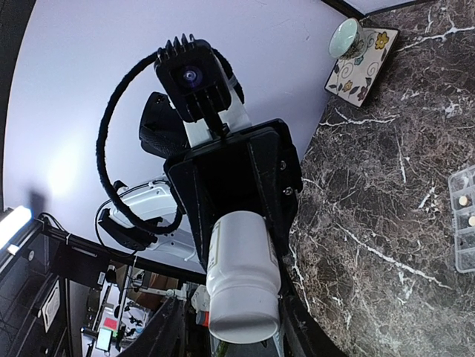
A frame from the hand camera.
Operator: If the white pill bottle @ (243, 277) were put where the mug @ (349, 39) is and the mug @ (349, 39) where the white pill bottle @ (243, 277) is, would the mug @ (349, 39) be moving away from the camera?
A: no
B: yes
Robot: A
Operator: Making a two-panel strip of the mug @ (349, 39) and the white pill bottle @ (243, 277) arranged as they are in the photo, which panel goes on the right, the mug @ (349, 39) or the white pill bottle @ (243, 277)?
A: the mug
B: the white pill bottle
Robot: A
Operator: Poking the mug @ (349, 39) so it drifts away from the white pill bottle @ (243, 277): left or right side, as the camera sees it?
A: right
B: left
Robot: B
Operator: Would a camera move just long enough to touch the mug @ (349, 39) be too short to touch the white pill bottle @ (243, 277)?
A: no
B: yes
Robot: A
